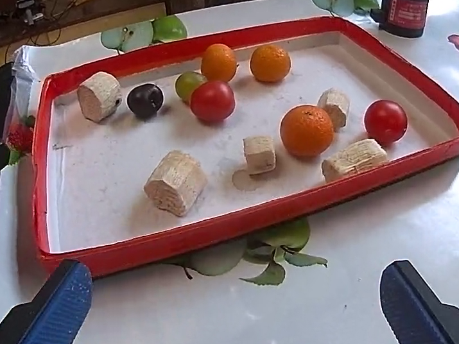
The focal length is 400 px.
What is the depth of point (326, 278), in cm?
20.2
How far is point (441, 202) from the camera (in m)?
0.236
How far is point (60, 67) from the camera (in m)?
0.378
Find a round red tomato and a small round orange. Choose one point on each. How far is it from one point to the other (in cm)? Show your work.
Round red tomato: pixel (385, 119), depth ≈ 26.3 cm
Small round orange: pixel (307, 131), depth ≈ 25.3 cm
Gap across the image ≈ 6.0 cm
Depth gap = 26.3 - 25.3 = 1.0 cm
Total distance = √(gap across the image² + depth gap²) = √(6.0² + 1.0²) = 6.1 cm
